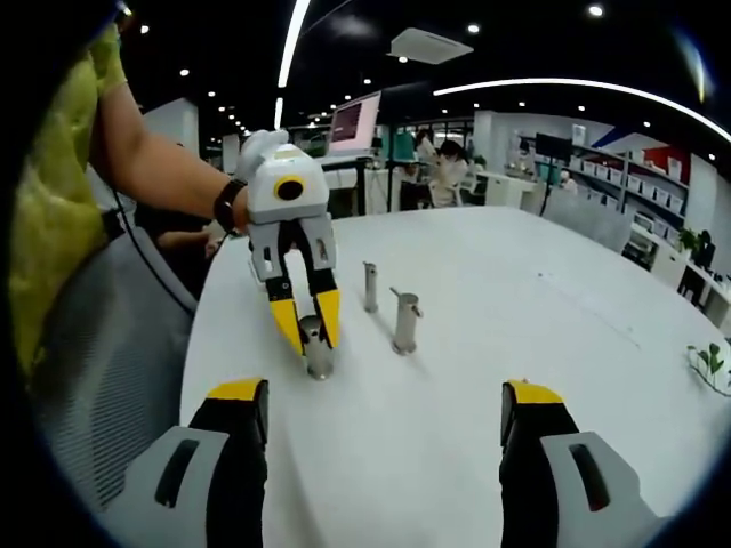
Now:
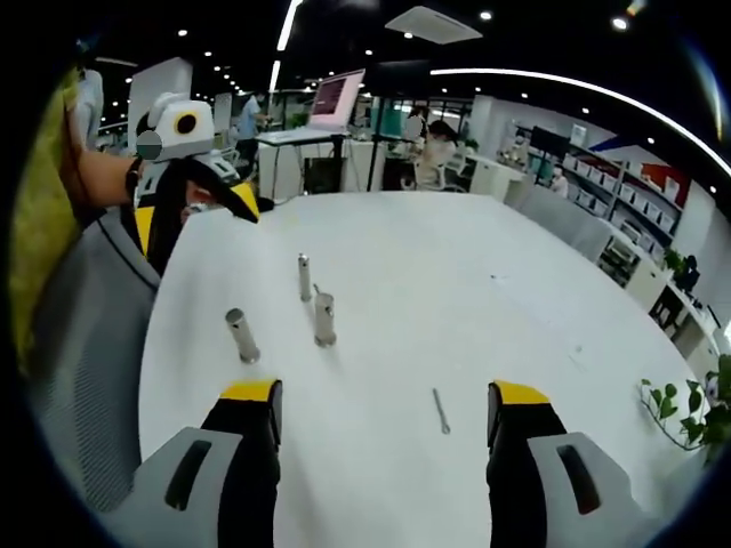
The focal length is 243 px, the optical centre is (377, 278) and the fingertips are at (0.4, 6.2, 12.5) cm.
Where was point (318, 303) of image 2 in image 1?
[401, 304]
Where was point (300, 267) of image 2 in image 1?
[368, 274]
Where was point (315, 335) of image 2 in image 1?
[393, 342]
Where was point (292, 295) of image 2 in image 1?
[354, 307]
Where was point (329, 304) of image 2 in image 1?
[414, 303]
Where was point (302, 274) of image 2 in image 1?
[368, 282]
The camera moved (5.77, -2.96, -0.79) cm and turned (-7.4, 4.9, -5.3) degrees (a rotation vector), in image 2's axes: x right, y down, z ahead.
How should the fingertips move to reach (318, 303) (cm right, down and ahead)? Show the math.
Same point in image 1: (401, 304)
Lens distortion: small
Without the rotation = (401, 304) rotated by (7.4, -4.9, 5.3) degrees = (379, 274)
Disparity in x = 379 - 318 = 61 px
Pixels from centre = 379 - 377 = 2 px
Depth = (focal length * move right - pixels from centre * move ahead) / disparity = (243 * 5.77 - 2 * (-0.79)) / 61 = (1402.11 - (-1.58)) / 61 = 1403.69 / 61 = 23.0 cm
Right of the camera = (x - centre x) * depth / focal length = (318 - 377) * 23.0 / 243 = -5.6 cm
Down from the camera = (y - centre y) * depth / focal length = (303 - 278) * 23.0 / 243 = 2.4 cm
Offset = (right, down, depth) - fingertips = (-5.6, 2.4, 23.0) - (0.4, 6.2, 12.5) = (-6.0, -3.8, 10.5) cm
Would closing now pinch that exact spot? no
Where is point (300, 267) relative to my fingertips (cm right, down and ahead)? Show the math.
Same point in image 1: (368, 274)
Lens distortion: small
Without the rotation = (368, 274) rotated by (7.4, -4.9, 5.3) degrees = (349, 240)
Disparity in x = 349 - 300 = 49 px
Pixels from centre = 349 - 377 = -28 px
Depth = (focal length * move right - pixels from centre * move ahead) / disparity = (243 * 5.77 - (-28) * (-0.79)) / 49 = (1402.11 - 22.12) / 49 = 1379.99 / 49 = 28.2 cm
Right of the camera ≈ -9.2 cm
Down from the camera ≈ -1.3 cm
Offset = (right, down, depth) - fingertips = (-9.2, -1.3, 28.2) - (0.4, 6.2, 12.5) = (-9.6, -7.5, 15.7) cm
Would closing now pinch that exact spot? no
